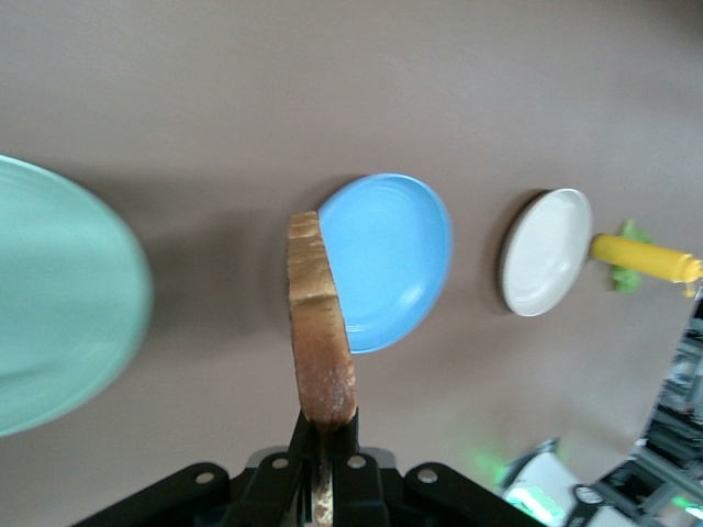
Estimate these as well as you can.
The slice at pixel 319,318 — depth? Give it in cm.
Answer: About 14.6 cm.
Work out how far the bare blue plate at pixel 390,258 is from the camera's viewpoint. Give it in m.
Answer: Depth: 0.487 m.
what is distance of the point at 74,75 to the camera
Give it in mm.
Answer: That's 279 mm.
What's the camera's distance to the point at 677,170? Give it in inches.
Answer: Approximately 33.3 in.
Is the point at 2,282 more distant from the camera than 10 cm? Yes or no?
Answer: yes
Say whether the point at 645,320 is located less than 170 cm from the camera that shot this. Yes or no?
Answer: yes
